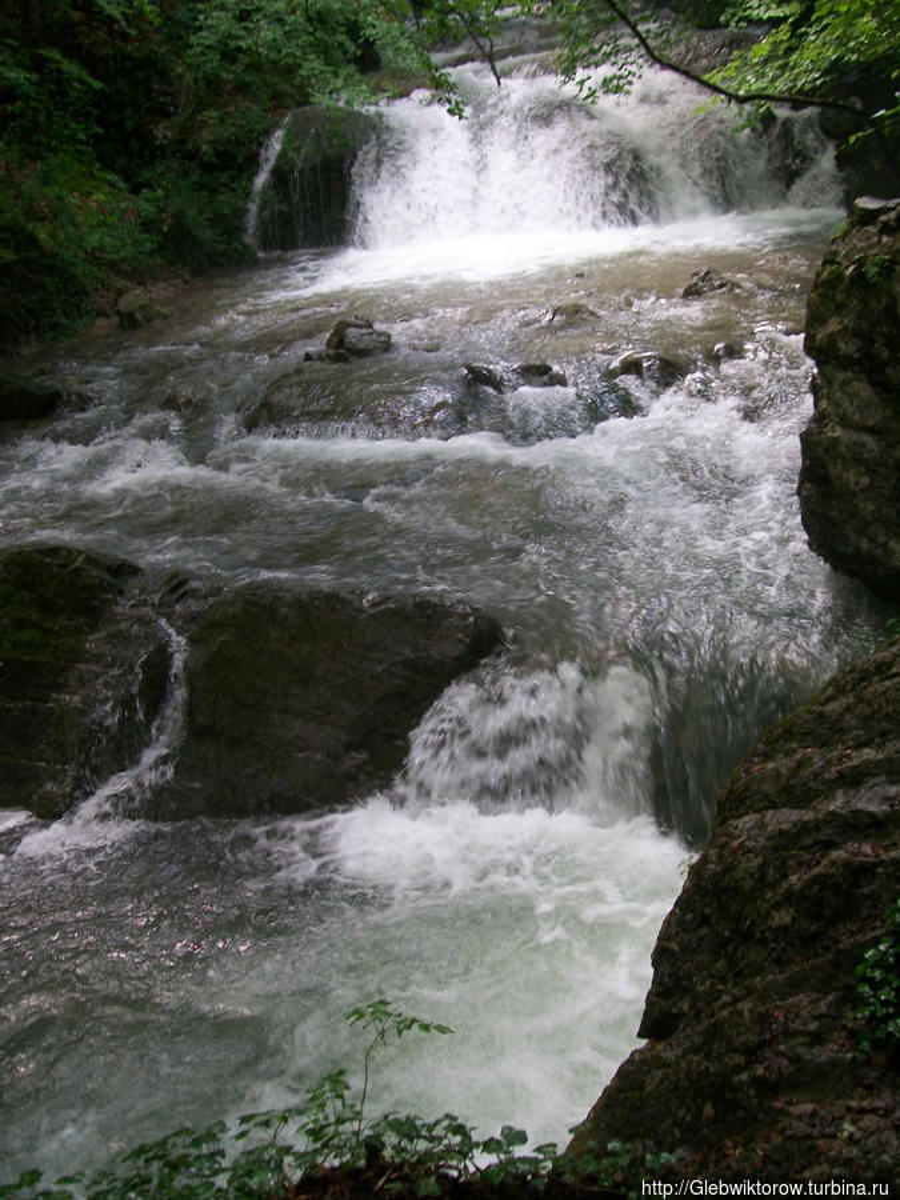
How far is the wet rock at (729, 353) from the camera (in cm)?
821.1
